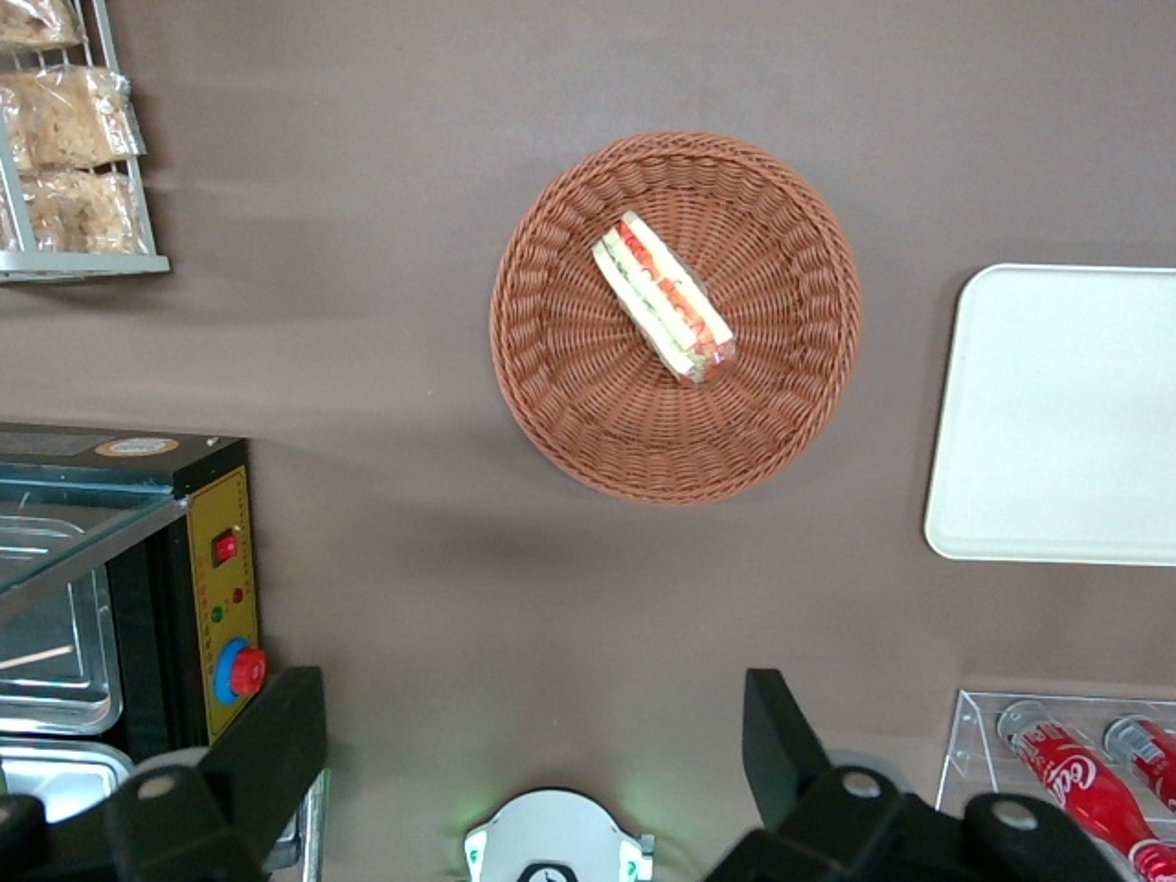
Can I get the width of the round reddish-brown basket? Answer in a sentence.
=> The true width of the round reddish-brown basket is 289 mm.
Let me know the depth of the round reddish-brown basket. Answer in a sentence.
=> Looking through the camera, the round reddish-brown basket is about 624 mm away.
